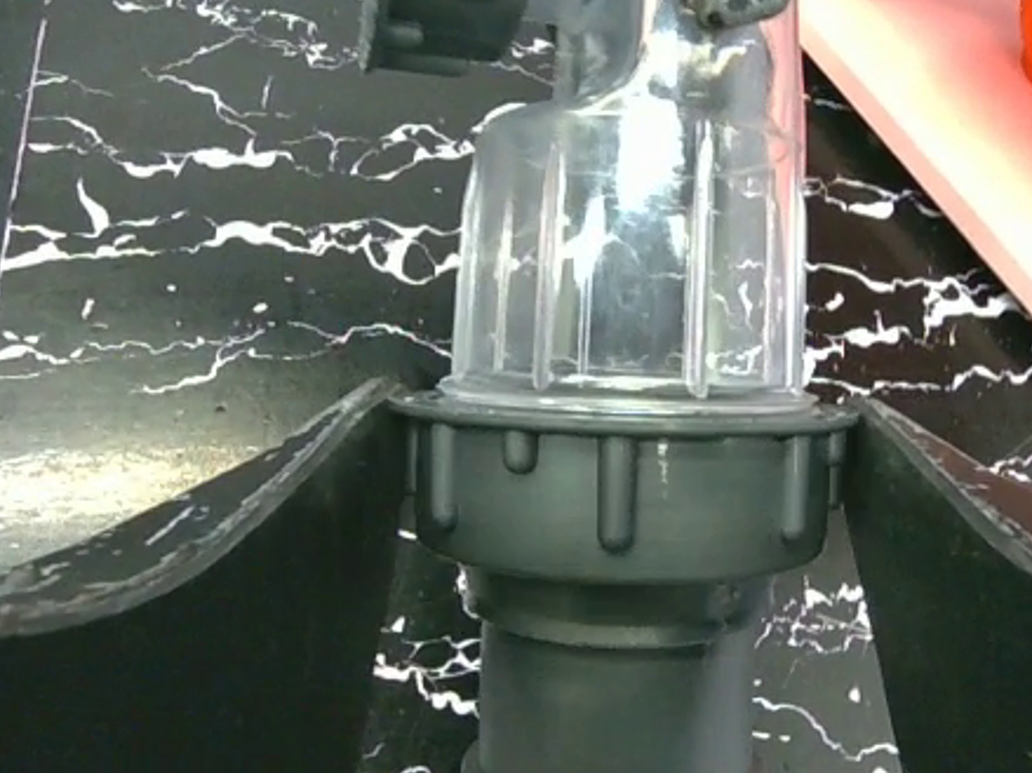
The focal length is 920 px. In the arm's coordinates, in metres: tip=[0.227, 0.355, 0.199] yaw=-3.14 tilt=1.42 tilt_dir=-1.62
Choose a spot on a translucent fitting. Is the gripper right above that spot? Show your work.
Translucent fitting: pixel (633, 203)
Spot straight below the gripper: (619, 414)
Error right in the image ≈ -0.012 m
Error up in the image ≈ 0.013 m
Image right, in the arm's axes = (cos(yaw), sin(yaw)) = (cos(-3.14), sin(-3.14)) = (-1.000, -0.002)
Image up, in the arm's axes = (-sin(yaw), cos(yaw)) = (0.002, -1.000)
Move = error right * image right + error up * image up = -0.012 * (-1.000, -0.002) + 0.013 * (0.002, -1.000) = (0.012, -0.013) m
Target = tip + move = (0.227, 0.355) + (0.012, -0.013) = (0.239, 0.342) m
Length of the move = sqrt(0.012^2 + (-0.013)^2) = 0.018 m
Lined up (within 0.02 m)? 0.018 < 0.02, so yes
